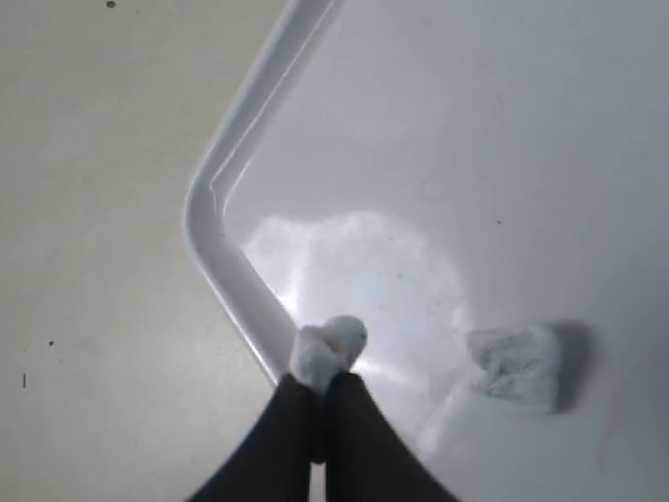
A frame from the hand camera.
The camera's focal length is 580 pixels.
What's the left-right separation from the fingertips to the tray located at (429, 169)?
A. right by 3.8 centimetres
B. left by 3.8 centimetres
A
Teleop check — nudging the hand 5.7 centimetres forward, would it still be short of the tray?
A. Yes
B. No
A
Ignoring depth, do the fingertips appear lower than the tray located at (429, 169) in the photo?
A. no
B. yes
B
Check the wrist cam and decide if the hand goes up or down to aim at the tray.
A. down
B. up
B
